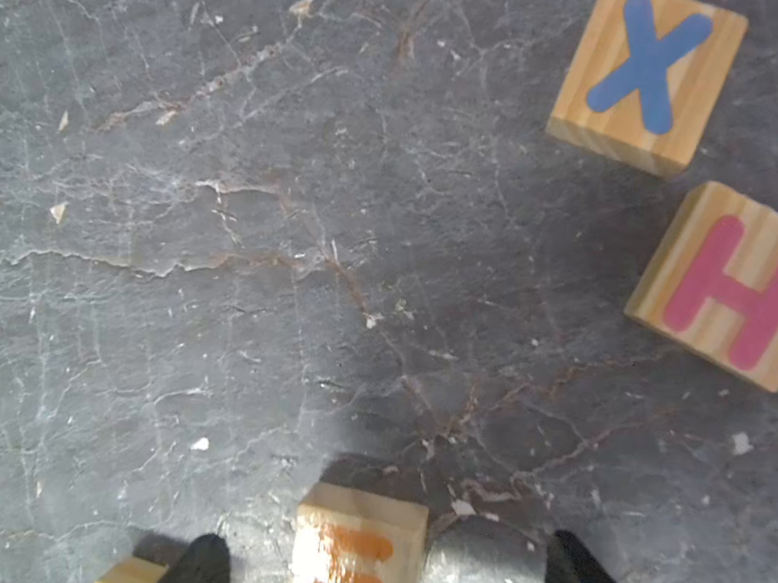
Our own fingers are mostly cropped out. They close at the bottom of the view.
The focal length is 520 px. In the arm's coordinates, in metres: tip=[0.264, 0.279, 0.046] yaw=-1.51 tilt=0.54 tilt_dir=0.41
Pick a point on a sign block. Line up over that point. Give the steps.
Sign block: at (362, 533)
Going straight down, the gripper lands at: (413, 518)
Error right in the picture ≈ -0.011 m
Error up in the picture ≈ -0.003 m
Picture right, in the arm's axes = (cos(yaw), sin(yaw)) = (cos(-1.51), sin(-1.51)) = (0.061, -0.998)
Picture up, in the arm's axes = (-sin(yaw), cos(yaw)) = (0.998, 0.061)
Move = error right × picture right + error up × picture up = -0.011 × (0.061, -0.998) + (-0.003) × (0.998, 0.061) = (-0.004, 0.011) m
Goal = tip + move = (0.264, 0.279) + (-0.004, 0.011) = (0.260, 0.290) m
Length of the move = √((-0.004)² + 0.011²) = 0.012 m
Lined up already (within 0.02 m)? 0.012 < 0.02, so yes
